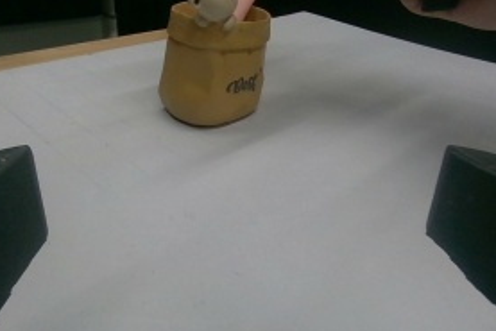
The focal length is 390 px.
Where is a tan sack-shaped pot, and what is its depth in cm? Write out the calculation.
Pixel: (212, 72)
Endpoints: (205, 126), (219, 25)
Span in pixels = sqrt((219 - 205)**2 + (126 - 25)**2) = 102 px
True span ~ 7.3 cm
Depth = focal length * true span / span in pixels = 390 * 7.3 / 102 = 27.9 cm
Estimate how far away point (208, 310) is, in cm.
16.8
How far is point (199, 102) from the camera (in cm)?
28.7
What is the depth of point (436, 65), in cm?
48.5
